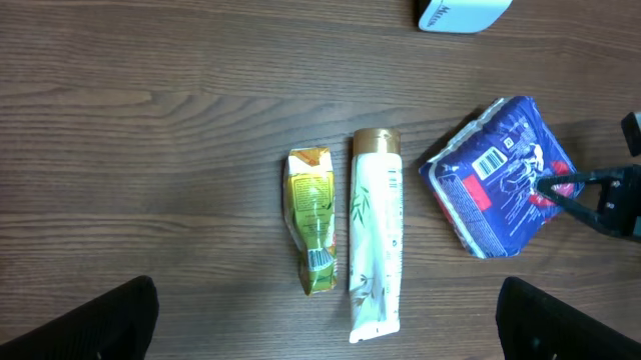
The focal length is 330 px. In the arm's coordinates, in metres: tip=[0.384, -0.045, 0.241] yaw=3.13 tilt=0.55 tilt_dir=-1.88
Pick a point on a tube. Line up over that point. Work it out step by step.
Tube: pixel (377, 163)
Going straight down, the gripper lands at: (281, 229)
Offset right in the picture ≈ 0.086 m
Offset up in the picture ≈ 0.066 m
Picture right, in the arm's axes = (cos(yaw), sin(yaw)) = (cos(3.13), sin(3.13)) = (-1.000, 0.012)
Picture up, in the arm's axes = (-sin(yaw), cos(yaw)) = (-0.012, -1.000)
Move = offset right · picture right + offset up · picture up = 0.086 · (-1.000, 0.012) + 0.066 · (-0.012, -1.000) = (-0.087, -0.065) m
Target = tip + move = (0.384, -0.045) + (-0.087, -0.065) = (0.297, -0.110) m
Length of the move = √((-0.087)² + (-0.065)²) = 0.109 m
Lined up before moving (within 0.02 m)? 0.109 ≥ 0.02, so no
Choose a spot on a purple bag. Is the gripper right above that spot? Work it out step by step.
Purple bag: pixel (504, 151)
Going straight down, the gripper lands at: (281, 229)
Offset right in the picture ≈ 0.211 m
Offset up in the picture ≈ 0.079 m
Picture right, in the arm's axes = (cos(yaw), sin(yaw)) = (cos(3.13), sin(3.13)) = (-1.000, 0.012)
Picture up, in the arm's axes = (-sin(yaw), cos(yaw)) = (-0.012, -1.000)
Move = offset right · picture right + offset up · picture up = 0.211 · (-1.000, 0.012) + 0.079 · (-0.012, -1.000) = (-0.212, -0.076) m
Target = tip + move = (0.384, -0.045) + (-0.212, -0.076) = (0.172, -0.121) m
Length of the move = √((-0.212)² + (-0.076)²) = 0.225 m
Lined up (within 0.02 m)? 0.225 ≥ 0.02, so no
